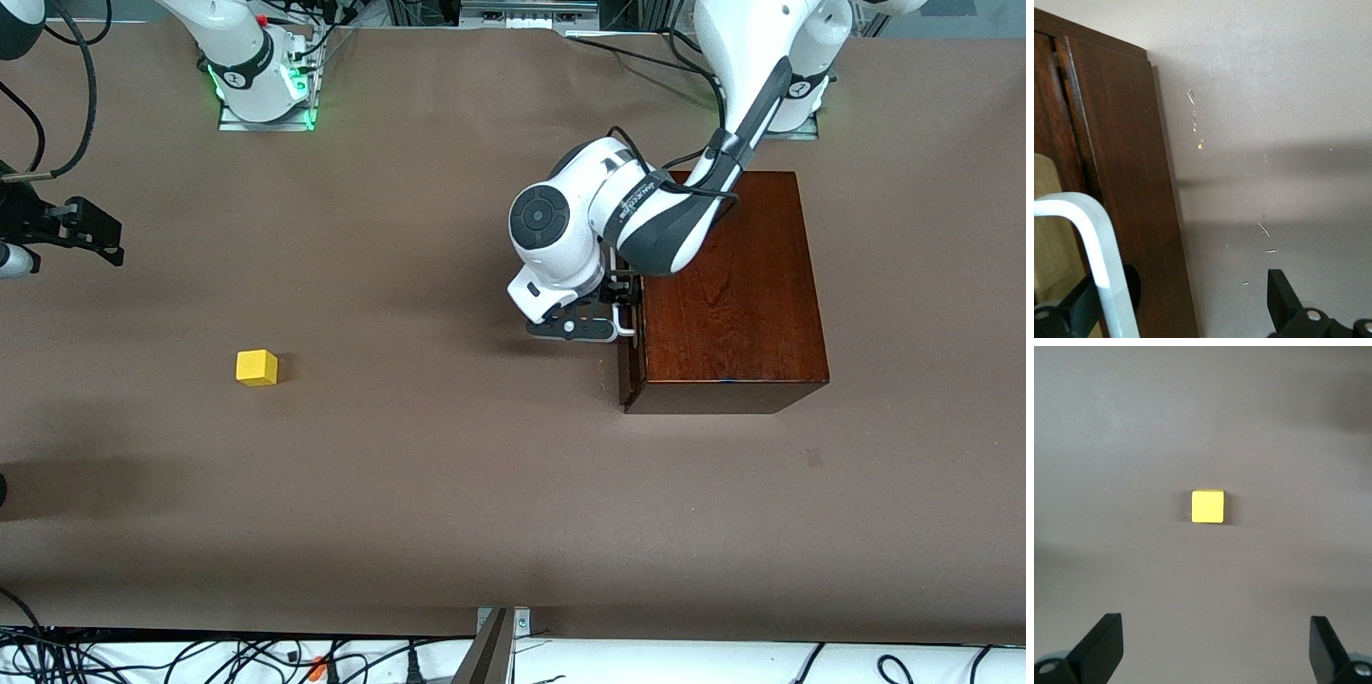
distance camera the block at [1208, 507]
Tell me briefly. The distance from the camera to the block at [1208, 507] is 50.2 cm.
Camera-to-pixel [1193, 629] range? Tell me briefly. Seen from the camera, pixel [1193, 629] lies at a depth of 58.8 cm.
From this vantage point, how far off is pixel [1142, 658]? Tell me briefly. From the viewpoint of this photo, pixel [1142, 658] is 60.7 cm away.
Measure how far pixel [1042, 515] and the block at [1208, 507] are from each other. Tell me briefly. A string stretched from pixel [1042, 515] to the block at [1208, 507] would measure 30.0 cm.
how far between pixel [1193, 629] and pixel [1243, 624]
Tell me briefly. The vector from pixel [1193, 629] to pixel [1243, 624] has a length of 9.2 cm.
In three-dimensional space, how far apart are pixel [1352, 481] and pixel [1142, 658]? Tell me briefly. distance from pixel [1352, 481] to pixel [1142, 658] is roughly 49.3 cm
